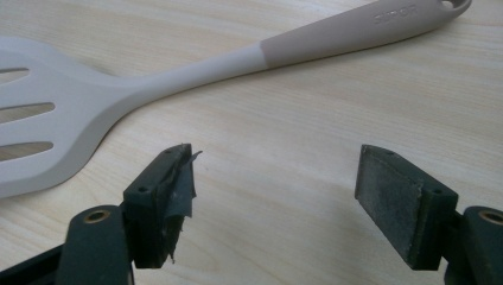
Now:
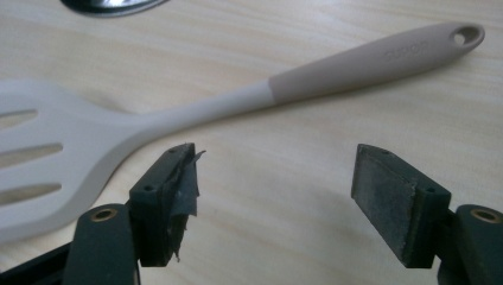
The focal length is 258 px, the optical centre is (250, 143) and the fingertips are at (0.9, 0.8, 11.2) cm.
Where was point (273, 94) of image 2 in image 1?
[265, 57]
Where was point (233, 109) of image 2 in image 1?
[225, 73]
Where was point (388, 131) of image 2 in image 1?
[378, 92]
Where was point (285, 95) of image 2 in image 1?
[277, 59]
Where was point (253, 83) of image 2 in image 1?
[244, 48]
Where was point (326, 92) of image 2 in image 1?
[317, 54]
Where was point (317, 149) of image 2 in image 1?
[309, 109]
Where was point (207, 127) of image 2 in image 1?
[199, 91]
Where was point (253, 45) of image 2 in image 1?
[243, 13]
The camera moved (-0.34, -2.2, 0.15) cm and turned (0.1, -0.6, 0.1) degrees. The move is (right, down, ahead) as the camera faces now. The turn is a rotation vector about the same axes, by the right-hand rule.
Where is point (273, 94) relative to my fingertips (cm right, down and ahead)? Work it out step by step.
In image 1: (265, 57)
Lens distortion: small
Without the rotation = (265, 57) rotated by (-0.1, 0.6, -0.1) degrees = (268, 57)
Disparity in y = 57 - 94 = -37 px
Pixels from centre = 57 - 143 = -86 px
Depth = (focal length × move down - pixels from centre × move ahead) / disparity = (258 × (-2.2) - (-86) × 0.15) / (-37) = (-567.6 - (-12.9)) / (-37) = -554.7 / (-37) = 15.0 cm
Right of the camera = (x - centre x) × depth / focal length = (273 - 250) × 15.0 / 258 = 1.3 cm
Down from the camera = (y - centre y) × depth / focal length = (94 - 143) × 15.0 / 258 = -2.8 cm
Offset = (right, down, depth) - fingertips = (1.3, -2.8, 15.0) - (0.9, 0.8, 11.2) = (0.4, -3.6, 3.8) cm
Is that point where the fingertips would close? no
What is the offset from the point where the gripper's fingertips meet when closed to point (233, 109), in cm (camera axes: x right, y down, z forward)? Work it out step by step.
In image 1: (225, 73)
Lens distortion: small
Without the rotation = (225, 73) rotated by (-0.1, 0.6, -0.1) degrees = (228, 74)
Disparity in y = 74 - 109 = -35 px
Pixels from centre = 74 - 143 = -69 px
Depth = (focal length × move down - pixels from centre × move ahead) / disparity = (258 × (-2.2) - (-69) × 0.15) / (-35) = (-567.6 - (-10.35)) / (-35) = -557.25 / (-35) = 15.9 cm
Right of the camera = (x - centre x) × depth / focal length = (233 - 250) × 15.9 / 258 = -1.0 cm
Down from the camera = (y - centre y) × depth / focal length = (109 - 143) × 15.9 / 258 = -2.1 cm
Offset = (right, down, depth) - fingertips = (-1.0, -2.1, 15.9) - (0.9, 0.8, 11.2) = (-1.9, -2.9, 4.7) cm
Is that point where the fingertips would close? no
